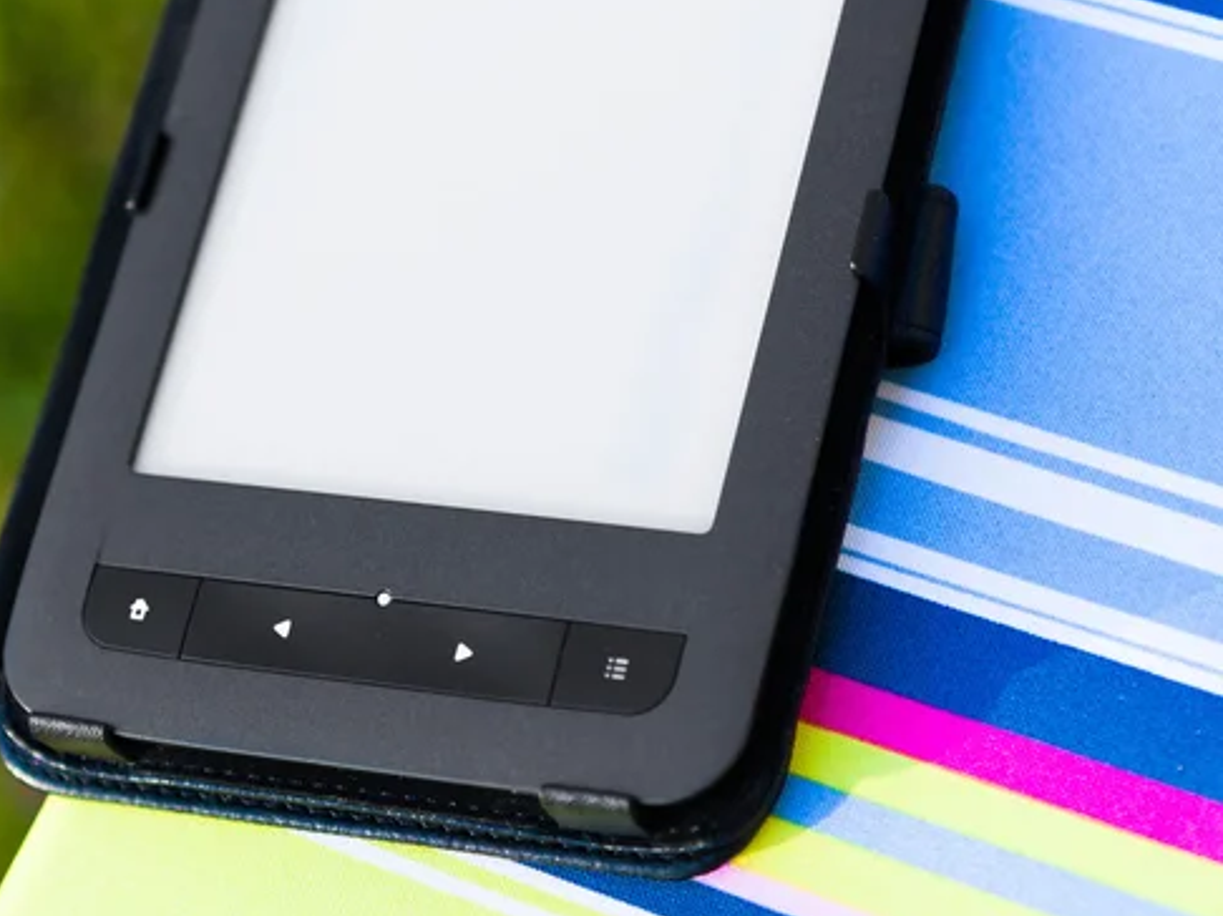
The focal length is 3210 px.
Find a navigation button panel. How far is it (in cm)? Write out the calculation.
Location: (381, 642)
Edges: (89, 607), (673, 678)
Span in the image = √((673 - 89)² + (678 - 607)²) = 588 px
Actual span ≈ 9.1 cm
Depth = focal length · actual span / span in the image = 3210 · 9.1 / 588 = 49.7 cm
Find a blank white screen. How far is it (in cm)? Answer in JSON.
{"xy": [522, 137], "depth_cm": 52.5}
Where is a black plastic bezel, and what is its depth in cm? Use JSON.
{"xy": [497, 544], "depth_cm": 49.6}
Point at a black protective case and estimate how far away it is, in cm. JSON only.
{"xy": [497, 814], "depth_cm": 48.9}
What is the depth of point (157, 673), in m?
0.503
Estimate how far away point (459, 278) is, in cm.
51.7
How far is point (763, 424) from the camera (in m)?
0.491
